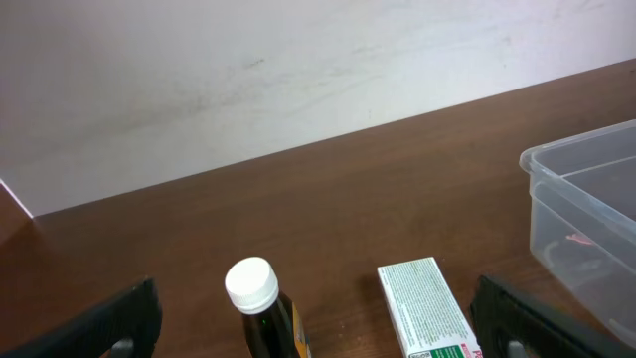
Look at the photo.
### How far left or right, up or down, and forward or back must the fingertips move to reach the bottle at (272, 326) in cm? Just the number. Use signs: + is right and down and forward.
-3, 8, 6

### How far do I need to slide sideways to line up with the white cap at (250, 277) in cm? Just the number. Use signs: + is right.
-4

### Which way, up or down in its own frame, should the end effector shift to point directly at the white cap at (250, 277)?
down

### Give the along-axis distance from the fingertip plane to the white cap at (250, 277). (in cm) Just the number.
6

